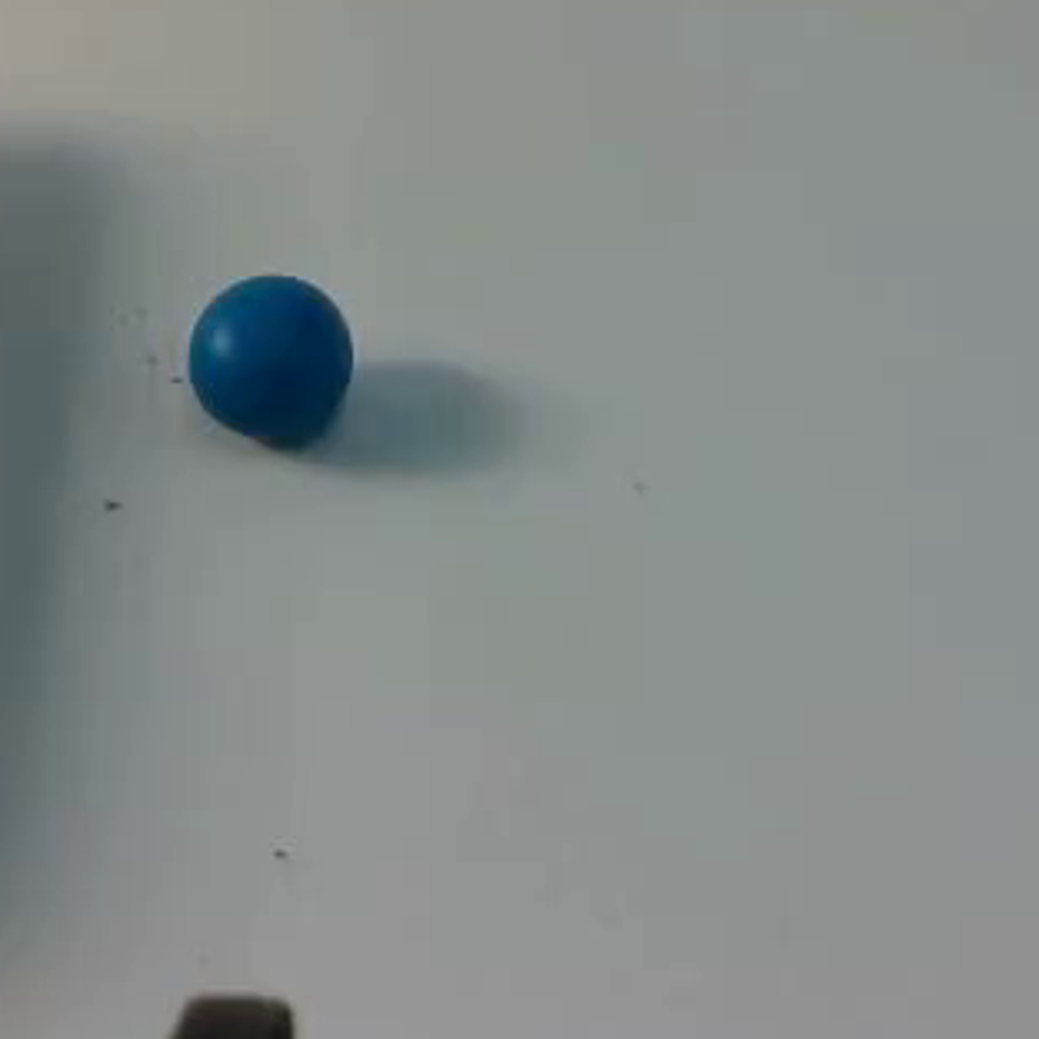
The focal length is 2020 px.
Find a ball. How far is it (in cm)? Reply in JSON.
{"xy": [271, 361], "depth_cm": 49.9}
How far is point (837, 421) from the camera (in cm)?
52.1
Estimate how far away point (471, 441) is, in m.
0.524
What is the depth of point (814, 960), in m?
0.420
